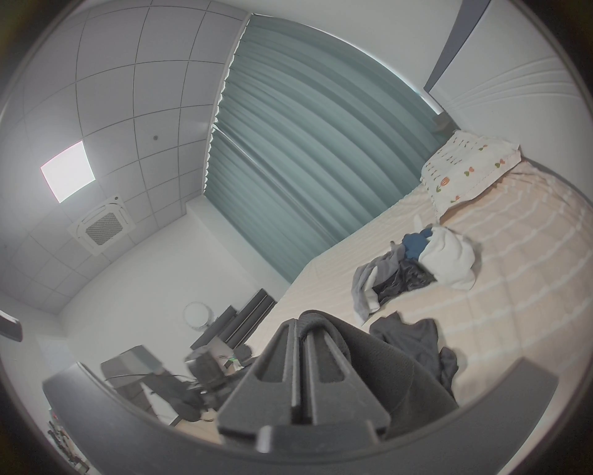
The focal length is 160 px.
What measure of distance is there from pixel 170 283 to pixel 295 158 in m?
3.048

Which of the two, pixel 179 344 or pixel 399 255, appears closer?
pixel 399 255

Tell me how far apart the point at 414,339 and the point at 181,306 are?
335.1 centimetres

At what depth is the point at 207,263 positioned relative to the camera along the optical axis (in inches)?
117.34

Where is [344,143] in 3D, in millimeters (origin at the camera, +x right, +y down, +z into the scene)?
(467, -901, 1372)

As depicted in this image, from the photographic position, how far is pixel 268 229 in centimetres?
270.1

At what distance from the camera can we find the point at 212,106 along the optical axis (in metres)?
1.745

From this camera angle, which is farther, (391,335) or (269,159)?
(269,159)

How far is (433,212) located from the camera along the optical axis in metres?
0.591

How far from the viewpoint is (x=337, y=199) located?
5.756 ft

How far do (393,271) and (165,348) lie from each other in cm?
347.8

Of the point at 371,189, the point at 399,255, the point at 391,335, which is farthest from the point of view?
the point at 371,189

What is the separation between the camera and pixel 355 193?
5.254ft

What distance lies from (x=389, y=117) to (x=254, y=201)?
6.957 feet

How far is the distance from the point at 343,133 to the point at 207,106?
1.946 m

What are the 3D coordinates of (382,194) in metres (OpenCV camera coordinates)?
(0.863, -0.425, 1.447)

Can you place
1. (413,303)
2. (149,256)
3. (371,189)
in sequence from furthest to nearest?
(149,256) → (371,189) → (413,303)

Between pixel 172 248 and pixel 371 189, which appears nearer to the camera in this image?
pixel 371 189

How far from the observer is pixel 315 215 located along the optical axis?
6.696ft

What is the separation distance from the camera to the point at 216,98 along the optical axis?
1657 mm

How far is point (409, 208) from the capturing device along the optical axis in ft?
2.788

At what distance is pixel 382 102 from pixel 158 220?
12.750ft

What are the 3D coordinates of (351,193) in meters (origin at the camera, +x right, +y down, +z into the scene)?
(0.594, -0.469, 1.626)
